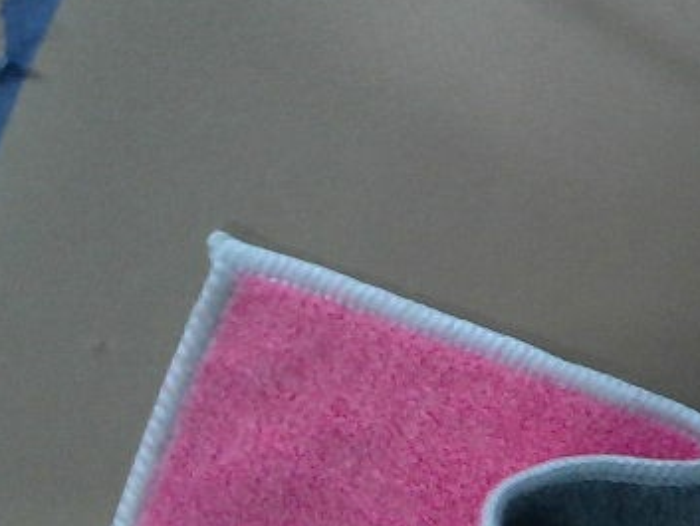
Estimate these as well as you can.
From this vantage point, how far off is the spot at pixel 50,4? 7.5 inches
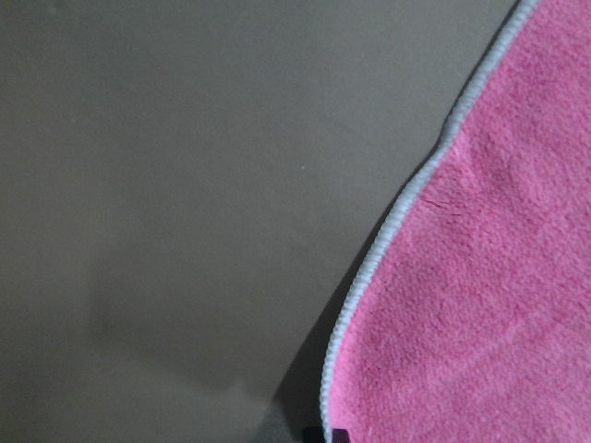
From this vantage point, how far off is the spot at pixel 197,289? 6.7 inches
